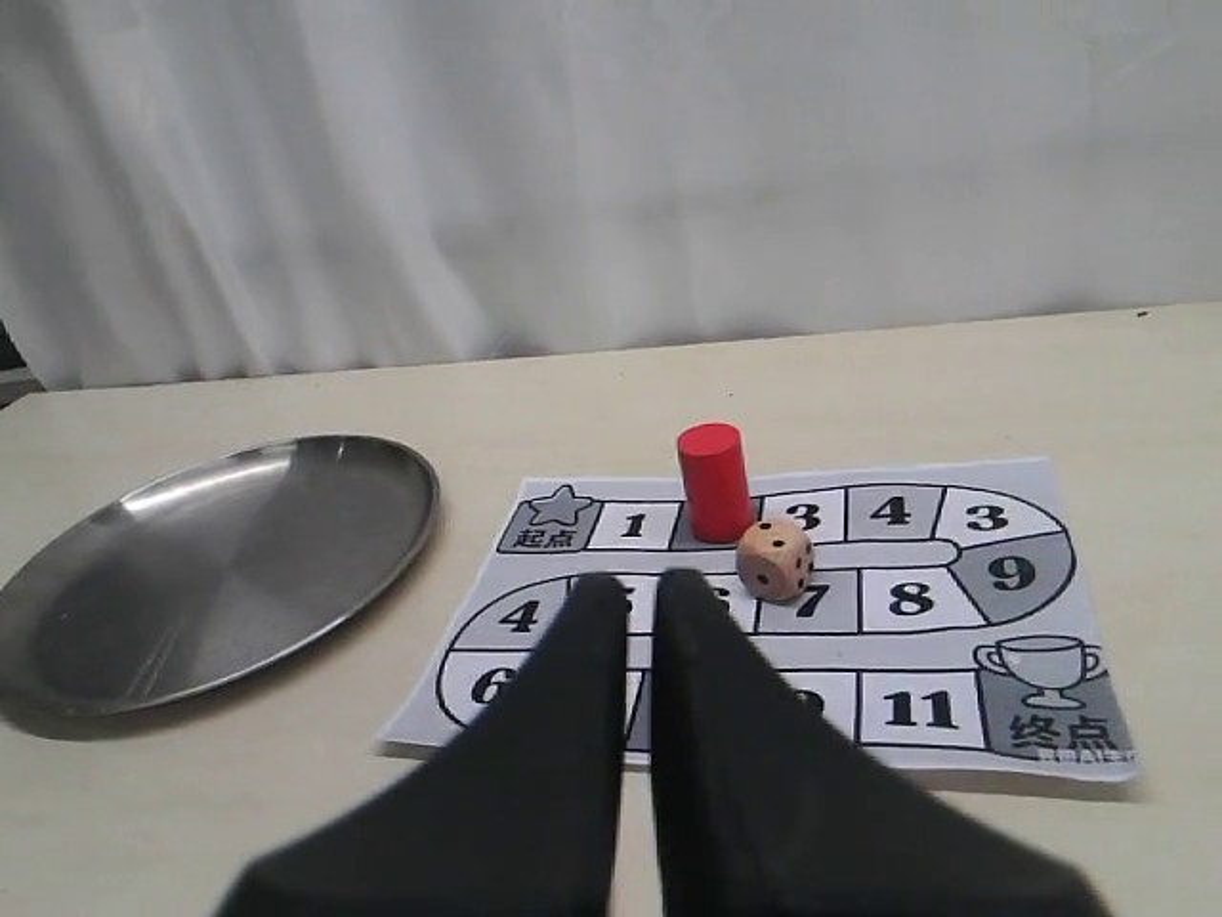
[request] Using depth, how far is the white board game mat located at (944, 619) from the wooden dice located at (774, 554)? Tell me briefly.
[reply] It's about 7.7 centimeters.
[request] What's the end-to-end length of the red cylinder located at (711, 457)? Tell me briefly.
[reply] I'd say 6.1 centimeters.
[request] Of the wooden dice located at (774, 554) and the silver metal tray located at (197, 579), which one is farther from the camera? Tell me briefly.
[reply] I'd go with the silver metal tray.
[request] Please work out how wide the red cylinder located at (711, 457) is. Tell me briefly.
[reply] Just about 3.1 centimeters.
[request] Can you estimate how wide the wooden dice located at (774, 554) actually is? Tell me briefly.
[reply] roughly 3.4 centimeters
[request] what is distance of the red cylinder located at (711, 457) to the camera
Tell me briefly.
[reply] It's roughly 47.1 centimeters from the lens.
